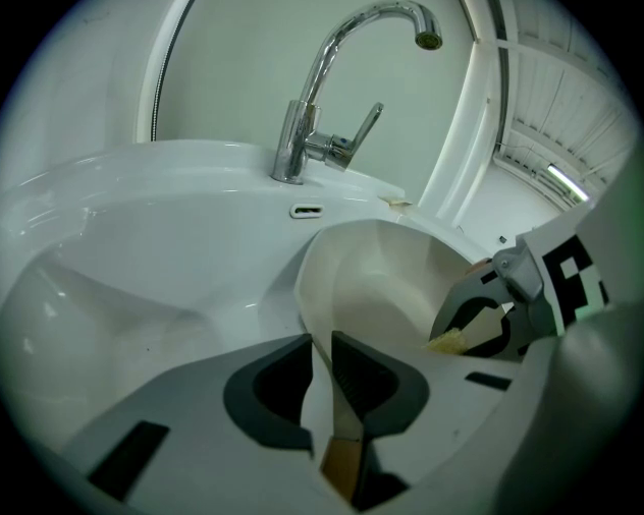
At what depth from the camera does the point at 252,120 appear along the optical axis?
0.839 feet

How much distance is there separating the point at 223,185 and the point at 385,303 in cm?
26.3

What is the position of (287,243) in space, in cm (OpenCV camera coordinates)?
(-4.3, -1.7, 19.1)

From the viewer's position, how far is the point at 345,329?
7.17 inches

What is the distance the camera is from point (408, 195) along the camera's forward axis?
91.2 centimetres

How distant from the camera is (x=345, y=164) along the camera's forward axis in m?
0.183

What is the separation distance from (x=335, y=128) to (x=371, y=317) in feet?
1.641

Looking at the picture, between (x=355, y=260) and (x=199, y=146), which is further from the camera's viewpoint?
(x=355, y=260)

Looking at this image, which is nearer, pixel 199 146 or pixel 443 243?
pixel 199 146

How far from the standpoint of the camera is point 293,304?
0.692 feet

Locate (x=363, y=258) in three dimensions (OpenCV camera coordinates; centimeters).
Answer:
(7.4, 0.1, 26.9)

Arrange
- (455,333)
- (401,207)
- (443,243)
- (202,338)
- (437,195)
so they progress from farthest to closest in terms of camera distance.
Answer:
(437,195) → (401,207) → (443,243) → (202,338) → (455,333)

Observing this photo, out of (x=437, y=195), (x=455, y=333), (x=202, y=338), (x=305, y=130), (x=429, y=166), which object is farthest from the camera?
(x=437, y=195)

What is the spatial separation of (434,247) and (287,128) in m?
0.293

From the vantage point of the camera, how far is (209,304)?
0.146 m

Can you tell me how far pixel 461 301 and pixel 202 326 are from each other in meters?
0.264

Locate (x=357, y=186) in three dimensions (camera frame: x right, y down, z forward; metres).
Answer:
(0.086, -0.174, 0.352)

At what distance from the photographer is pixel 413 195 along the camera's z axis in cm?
96.4

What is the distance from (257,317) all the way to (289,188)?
6.51 inches

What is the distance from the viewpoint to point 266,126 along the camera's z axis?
11.07 inches

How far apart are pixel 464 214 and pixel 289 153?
95.50 inches

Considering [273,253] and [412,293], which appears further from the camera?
[412,293]

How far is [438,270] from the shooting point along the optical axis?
0.760 feet
